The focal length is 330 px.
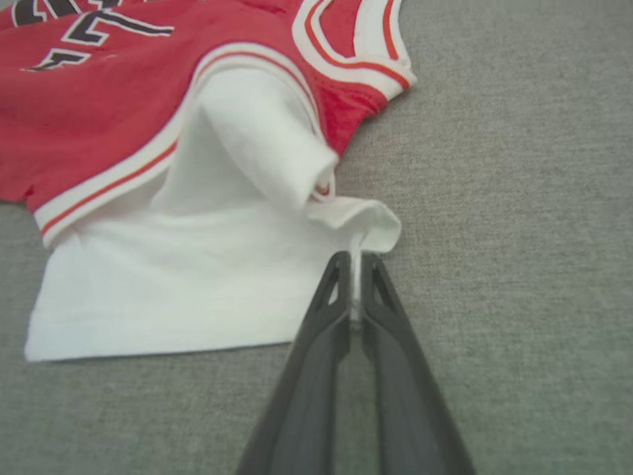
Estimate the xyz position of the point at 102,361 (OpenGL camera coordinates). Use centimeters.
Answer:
(-7.2, -4.2, -11.5)

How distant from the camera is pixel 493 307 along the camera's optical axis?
0.302 feet

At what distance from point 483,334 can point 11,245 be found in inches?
7.58

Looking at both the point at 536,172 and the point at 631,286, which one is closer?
the point at 631,286

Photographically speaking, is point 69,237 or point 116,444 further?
point 69,237

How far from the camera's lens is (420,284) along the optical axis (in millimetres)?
100

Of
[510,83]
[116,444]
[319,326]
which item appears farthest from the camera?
[510,83]

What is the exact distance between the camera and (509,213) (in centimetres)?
10.3

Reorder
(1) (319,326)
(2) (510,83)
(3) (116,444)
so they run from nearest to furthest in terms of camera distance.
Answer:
(1) (319,326) → (3) (116,444) → (2) (510,83)

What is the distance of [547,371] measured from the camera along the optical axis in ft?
0.270

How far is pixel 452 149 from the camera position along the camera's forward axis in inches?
4.73

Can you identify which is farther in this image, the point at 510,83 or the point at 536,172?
the point at 510,83

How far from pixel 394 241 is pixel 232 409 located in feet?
0.228

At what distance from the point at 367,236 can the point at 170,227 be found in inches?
2.77

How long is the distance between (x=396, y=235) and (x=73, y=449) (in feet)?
0.398

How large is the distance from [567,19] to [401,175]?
0.124m

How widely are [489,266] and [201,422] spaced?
0.097 meters

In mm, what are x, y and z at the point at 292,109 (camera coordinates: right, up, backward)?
(-6, 32, -84)

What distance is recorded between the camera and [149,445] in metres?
0.101

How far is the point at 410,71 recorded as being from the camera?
13.4 centimetres

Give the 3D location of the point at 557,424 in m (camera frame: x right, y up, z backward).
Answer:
(0.060, -0.047, -0.077)

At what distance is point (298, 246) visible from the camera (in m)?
0.109

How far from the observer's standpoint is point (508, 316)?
0.295 feet
